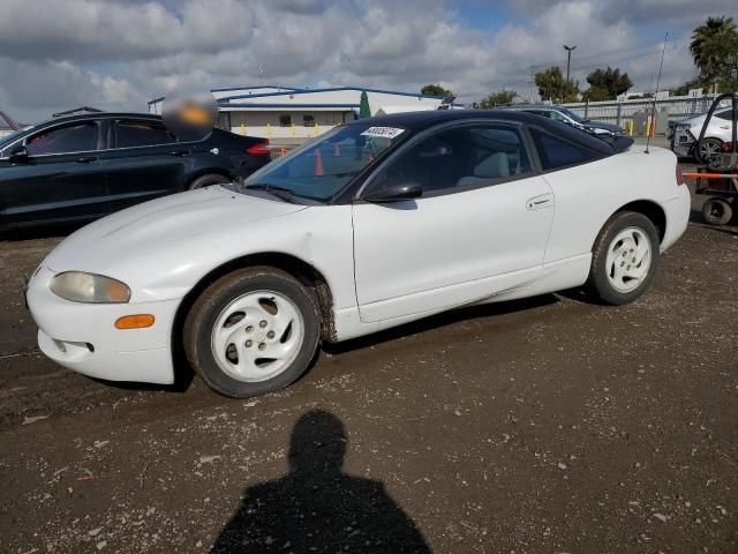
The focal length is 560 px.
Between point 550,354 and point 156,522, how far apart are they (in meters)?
2.46

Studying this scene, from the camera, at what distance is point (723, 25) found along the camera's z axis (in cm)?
4978

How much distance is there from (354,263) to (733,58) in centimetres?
5068

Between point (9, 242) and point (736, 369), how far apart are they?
7803 millimetres

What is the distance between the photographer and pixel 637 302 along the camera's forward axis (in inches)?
175

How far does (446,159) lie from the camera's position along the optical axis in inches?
141

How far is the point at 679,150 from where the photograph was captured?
15.0 meters

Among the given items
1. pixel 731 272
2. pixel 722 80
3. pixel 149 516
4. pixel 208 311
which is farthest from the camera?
pixel 722 80

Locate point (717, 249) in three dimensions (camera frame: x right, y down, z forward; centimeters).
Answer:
(373, -29, 604)

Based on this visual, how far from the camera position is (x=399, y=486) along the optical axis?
236 centimetres

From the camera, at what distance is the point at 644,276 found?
4.36 m

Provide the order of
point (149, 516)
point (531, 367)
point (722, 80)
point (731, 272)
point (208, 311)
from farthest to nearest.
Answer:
point (722, 80) > point (731, 272) > point (531, 367) > point (208, 311) > point (149, 516)

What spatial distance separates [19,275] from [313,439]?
444 centimetres

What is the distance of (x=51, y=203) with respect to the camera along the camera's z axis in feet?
22.2

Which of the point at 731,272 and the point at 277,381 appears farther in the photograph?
the point at 731,272

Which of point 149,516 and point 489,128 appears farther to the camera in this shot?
point 489,128

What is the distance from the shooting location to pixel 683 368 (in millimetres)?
3336

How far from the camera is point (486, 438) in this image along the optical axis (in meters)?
2.69

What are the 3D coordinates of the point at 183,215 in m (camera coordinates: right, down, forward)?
(-1.07, -0.36, 3.26)

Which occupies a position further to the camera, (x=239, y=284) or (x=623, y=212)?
(x=623, y=212)

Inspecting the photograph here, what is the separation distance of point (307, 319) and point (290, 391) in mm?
426

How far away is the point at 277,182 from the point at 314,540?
235 cm

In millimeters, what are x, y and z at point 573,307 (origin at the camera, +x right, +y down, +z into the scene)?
(1595, 238, 4395)
